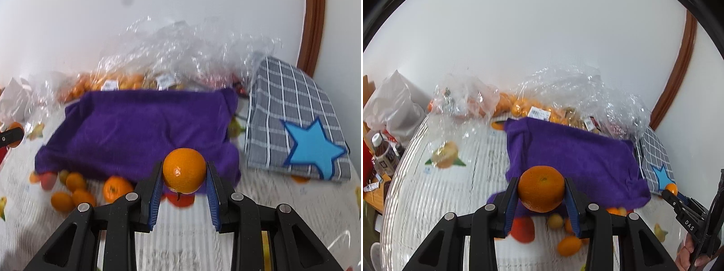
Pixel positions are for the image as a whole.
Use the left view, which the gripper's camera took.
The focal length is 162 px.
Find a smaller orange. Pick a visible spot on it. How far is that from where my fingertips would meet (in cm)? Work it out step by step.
Where the fingertips would meet: pixel (185, 169), depth ≈ 12.9 cm
Smaller orange: pixel (184, 170), depth ≈ 10.2 cm
Forward = object depth - fingertip depth = 10.2 - 12.9 = -2.7 cm
Right of the fingertips ≈ -0.1 cm
Down from the fingertips ≈ -0.7 cm
Straight-line distance = √(forward² + right² + down²) = √((-2.7)² + (-0.1)² + (-0.7)²) = 2.8 cm
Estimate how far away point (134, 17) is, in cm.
38.7
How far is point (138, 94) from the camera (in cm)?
35.4
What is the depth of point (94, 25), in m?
0.383
